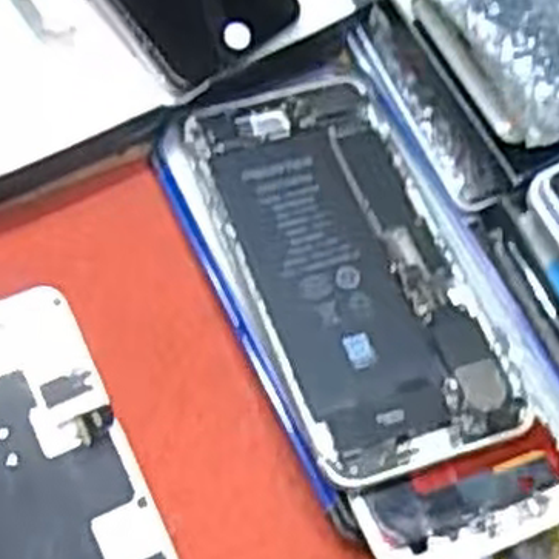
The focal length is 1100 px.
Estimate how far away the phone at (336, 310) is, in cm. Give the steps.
Opposite edges: (273, 99), (439, 463)
Actual size across the line of sight ≈ 14.4 cm
Size in the image = √((439 − 273)² + (463 − 99)²) = 400 px
Distance = focal length × actual size / size in the image = 1100 × 14.4 / 400 = 39.6 cm
